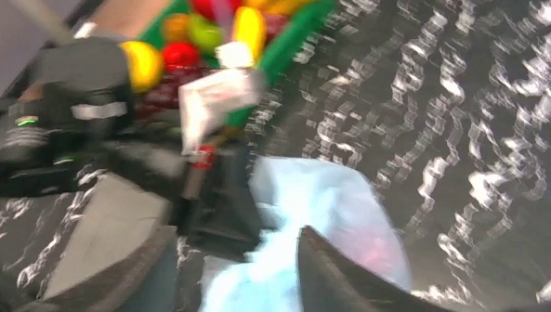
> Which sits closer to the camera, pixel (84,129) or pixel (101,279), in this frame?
pixel (101,279)
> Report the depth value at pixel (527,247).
It's 415 mm away.
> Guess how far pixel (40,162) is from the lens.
Looks like 303 mm.
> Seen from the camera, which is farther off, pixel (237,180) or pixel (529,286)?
Farther: pixel (529,286)
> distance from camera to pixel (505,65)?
517 mm.
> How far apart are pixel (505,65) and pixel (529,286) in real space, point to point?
Straight line: 265 mm.
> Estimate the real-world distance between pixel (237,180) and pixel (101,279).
Roughly 238 mm in a straight line.
